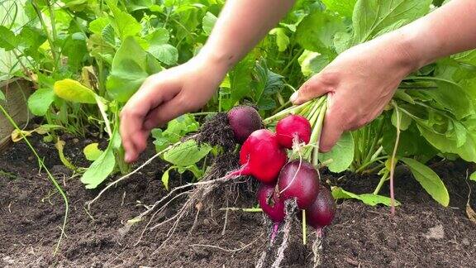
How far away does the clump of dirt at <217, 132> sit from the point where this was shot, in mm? Maybe 764 mm.
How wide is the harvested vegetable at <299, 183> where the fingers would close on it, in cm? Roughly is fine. 3 cm or so.
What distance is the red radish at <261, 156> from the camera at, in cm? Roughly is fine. Somewhere near 71 cm.
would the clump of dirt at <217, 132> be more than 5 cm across no
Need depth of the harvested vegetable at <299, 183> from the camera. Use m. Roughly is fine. Estimated at 0.69 m.
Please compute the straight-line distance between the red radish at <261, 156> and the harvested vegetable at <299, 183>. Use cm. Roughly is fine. Estimated: 4 cm.
